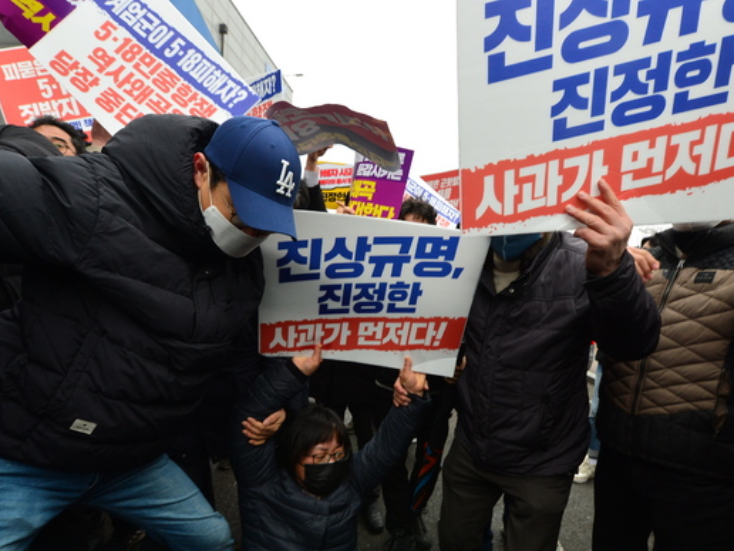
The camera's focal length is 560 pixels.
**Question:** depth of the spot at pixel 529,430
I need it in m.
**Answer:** 1.41 m

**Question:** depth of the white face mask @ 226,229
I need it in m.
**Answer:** 1.16 m

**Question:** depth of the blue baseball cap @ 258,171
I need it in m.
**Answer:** 1.14 m

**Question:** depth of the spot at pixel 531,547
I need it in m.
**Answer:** 1.43 m

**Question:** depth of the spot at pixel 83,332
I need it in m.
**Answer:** 1.08 m

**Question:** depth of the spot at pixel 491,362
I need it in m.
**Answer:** 1.46 m

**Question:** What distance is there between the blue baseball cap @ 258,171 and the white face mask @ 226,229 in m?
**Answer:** 0.14 m

